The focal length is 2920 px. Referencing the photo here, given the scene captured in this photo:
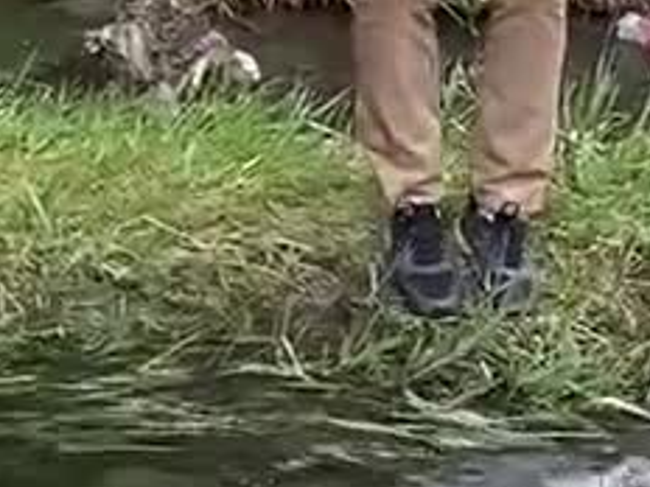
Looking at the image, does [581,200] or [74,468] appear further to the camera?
[581,200]

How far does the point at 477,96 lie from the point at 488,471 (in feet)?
2.90

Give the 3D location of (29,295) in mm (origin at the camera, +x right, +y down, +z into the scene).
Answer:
(-565, 99, 5608)

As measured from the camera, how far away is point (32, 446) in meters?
4.96

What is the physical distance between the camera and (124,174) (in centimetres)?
609

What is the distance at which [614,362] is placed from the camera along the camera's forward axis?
212 inches

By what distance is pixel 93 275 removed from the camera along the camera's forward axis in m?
5.70

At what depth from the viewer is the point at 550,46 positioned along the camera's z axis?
5.32 meters

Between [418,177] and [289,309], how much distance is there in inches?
16.1

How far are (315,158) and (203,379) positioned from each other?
3.52ft

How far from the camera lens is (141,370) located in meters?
5.32

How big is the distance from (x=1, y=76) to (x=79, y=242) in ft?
5.98

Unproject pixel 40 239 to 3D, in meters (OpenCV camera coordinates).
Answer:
(-0.56, -0.01, 5.78)

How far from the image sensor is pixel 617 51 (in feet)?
27.5

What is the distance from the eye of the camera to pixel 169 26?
775 cm

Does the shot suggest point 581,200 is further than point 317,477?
Yes

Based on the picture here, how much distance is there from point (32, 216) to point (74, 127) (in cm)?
62

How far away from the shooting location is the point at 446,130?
645 centimetres

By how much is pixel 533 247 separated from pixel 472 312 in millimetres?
386

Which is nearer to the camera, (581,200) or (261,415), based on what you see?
(261,415)

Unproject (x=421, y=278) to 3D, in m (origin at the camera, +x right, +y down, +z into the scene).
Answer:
(0.18, 0.06, 5.39)
